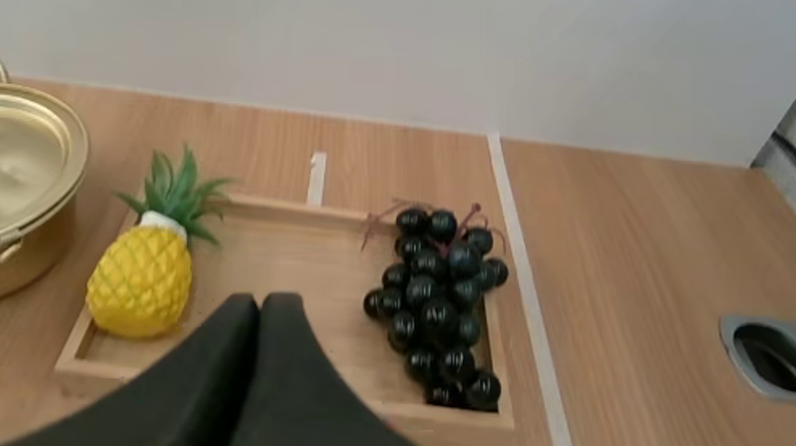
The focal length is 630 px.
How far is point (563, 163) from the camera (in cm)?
58.6
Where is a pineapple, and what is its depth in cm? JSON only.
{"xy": [139, 287], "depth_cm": 35.1}
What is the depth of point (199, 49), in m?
0.567
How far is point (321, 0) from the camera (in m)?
0.528
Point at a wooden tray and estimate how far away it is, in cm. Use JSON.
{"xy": [282, 247], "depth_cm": 45.6}
